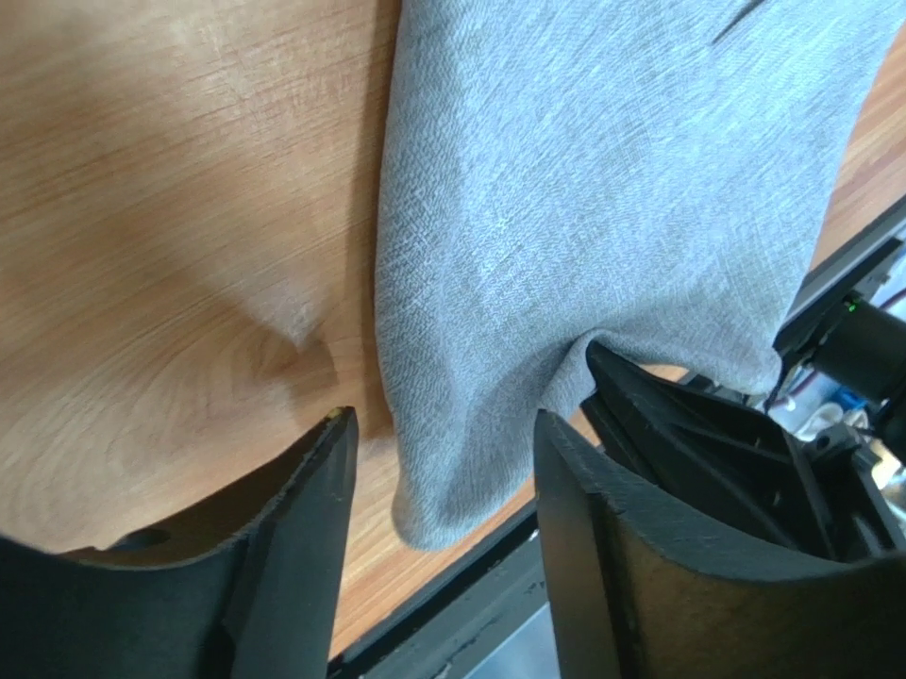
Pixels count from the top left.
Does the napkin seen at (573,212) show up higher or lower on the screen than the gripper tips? higher
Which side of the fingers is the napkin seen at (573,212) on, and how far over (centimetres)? 3.6 centimetres right
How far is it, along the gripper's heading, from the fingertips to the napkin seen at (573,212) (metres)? approximately 0.061 metres
